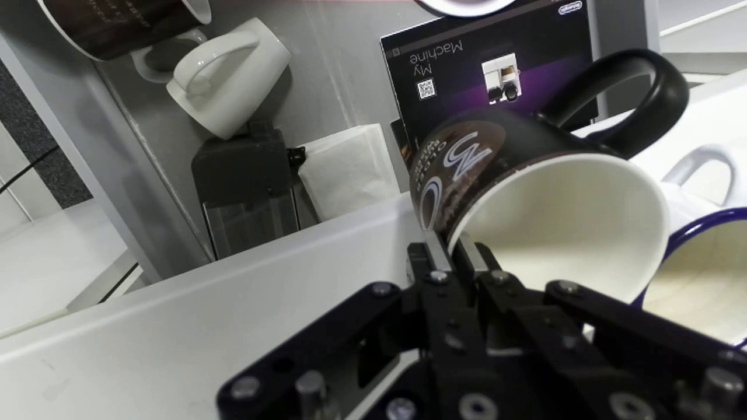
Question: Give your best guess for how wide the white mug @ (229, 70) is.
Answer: Around 10.3 cm across.

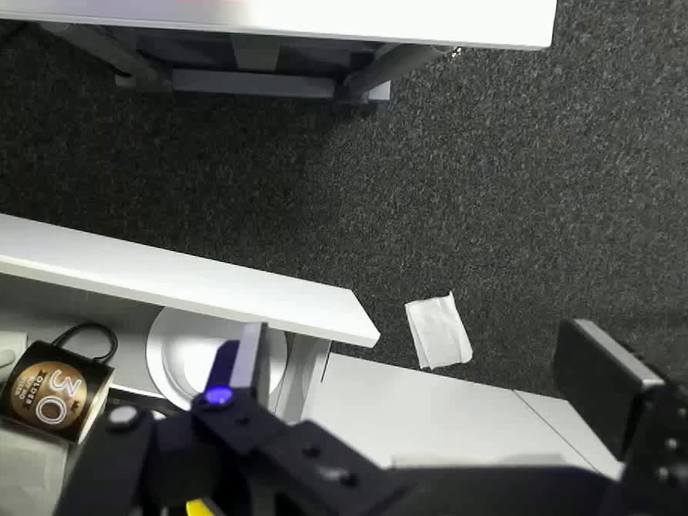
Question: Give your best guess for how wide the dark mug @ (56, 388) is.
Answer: Around 9.5 cm across.

